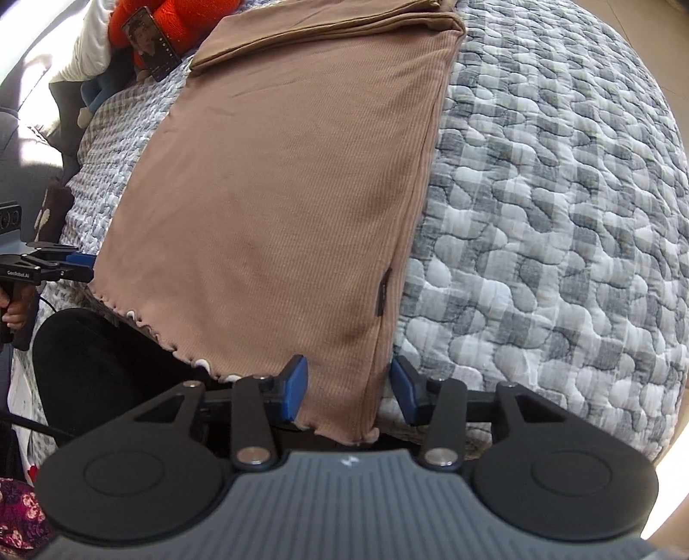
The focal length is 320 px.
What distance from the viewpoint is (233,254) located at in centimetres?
21.4

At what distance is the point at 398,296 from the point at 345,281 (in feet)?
0.102

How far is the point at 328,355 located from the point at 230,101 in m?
0.281

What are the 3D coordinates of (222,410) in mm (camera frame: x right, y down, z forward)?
(-36, 36, 82)

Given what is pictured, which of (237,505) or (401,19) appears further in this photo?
(401,19)

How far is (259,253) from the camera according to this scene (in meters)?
0.205

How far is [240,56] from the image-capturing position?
1.006 ft

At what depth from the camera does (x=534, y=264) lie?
15.3 cm

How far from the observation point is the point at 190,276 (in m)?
0.227

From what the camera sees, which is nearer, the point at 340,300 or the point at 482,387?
the point at 482,387

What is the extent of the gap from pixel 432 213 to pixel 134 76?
892mm

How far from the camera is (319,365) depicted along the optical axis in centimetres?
17.1

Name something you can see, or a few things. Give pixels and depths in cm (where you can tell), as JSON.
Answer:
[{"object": "orange plush", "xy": [193, 17]}, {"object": "garment", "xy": [287, 194], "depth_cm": 20.9}, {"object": "phone", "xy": [150, 43], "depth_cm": 38.4}]

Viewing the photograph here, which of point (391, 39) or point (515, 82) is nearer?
point (515, 82)

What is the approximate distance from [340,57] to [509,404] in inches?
11.49

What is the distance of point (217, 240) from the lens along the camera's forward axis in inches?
8.84

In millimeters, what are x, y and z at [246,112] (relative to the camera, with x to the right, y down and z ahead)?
(-95, -163, 260)

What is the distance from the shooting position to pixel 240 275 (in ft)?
0.678
